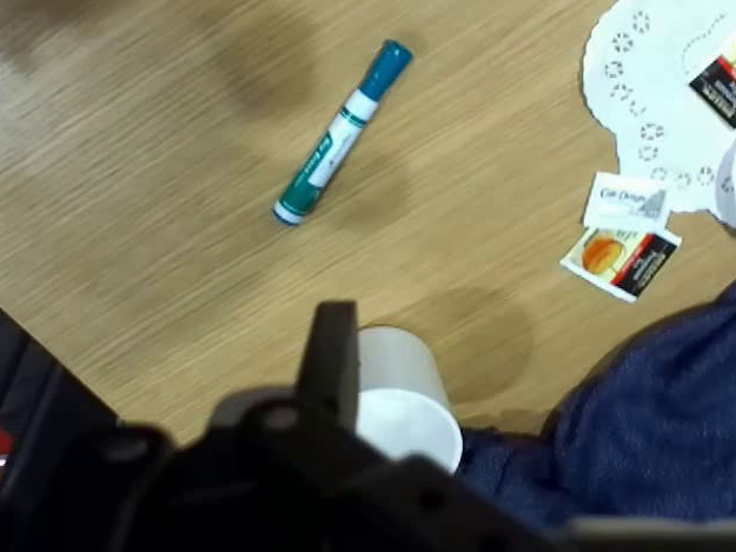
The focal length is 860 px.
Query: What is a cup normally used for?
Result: It is used for holding drinks.
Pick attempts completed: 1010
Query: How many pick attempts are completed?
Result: 1010 pick attempts are completed.
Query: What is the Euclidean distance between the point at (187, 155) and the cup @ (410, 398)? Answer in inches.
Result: 7.8 in
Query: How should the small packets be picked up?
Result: Gently, by the edges, without tearing them.
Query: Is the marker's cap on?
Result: Yes, it's on.
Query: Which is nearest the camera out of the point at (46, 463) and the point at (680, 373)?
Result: The point at (680, 373)
